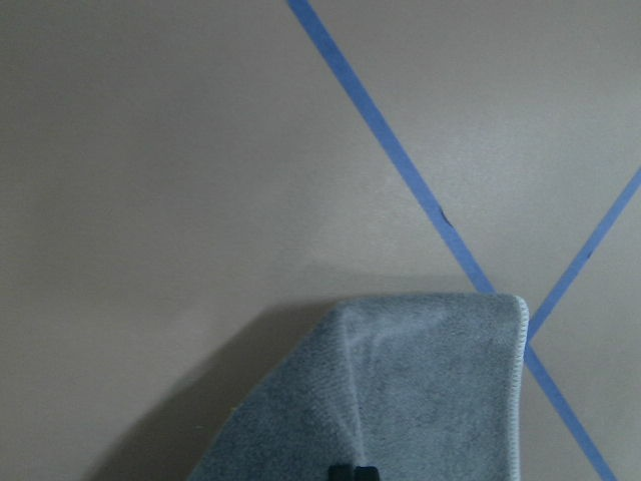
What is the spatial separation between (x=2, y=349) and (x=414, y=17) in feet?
0.800

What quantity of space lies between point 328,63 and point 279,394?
155 millimetres

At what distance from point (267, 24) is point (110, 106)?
0.263 feet

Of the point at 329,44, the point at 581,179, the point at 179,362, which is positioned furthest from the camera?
the point at 581,179

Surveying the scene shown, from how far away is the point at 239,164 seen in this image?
8.18 inches

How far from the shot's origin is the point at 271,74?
0.214 meters

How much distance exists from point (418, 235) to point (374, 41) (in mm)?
103

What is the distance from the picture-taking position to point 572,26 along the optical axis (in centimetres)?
30.3

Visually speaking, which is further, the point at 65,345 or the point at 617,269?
the point at 617,269

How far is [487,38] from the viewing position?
271mm

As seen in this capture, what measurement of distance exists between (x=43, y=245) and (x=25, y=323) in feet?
0.098

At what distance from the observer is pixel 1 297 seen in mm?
170

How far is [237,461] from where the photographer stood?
0.188 meters

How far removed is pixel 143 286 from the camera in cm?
19.1

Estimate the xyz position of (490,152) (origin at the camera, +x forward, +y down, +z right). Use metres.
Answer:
(0.273, -0.053, 0.100)

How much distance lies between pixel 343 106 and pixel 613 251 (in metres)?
0.227

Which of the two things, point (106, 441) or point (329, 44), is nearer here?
point (106, 441)

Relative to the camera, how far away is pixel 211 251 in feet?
0.666

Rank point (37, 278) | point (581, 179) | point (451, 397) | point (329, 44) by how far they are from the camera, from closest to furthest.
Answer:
point (37, 278) < point (329, 44) < point (451, 397) < point (581, 179)

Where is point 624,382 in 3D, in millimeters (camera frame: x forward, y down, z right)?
(332, 100, 218)

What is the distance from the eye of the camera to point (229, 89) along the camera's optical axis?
0.674 feet

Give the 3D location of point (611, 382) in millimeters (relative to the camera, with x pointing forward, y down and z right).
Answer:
(325, 98, 204)

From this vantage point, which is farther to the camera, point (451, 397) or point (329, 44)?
point (451, 397)
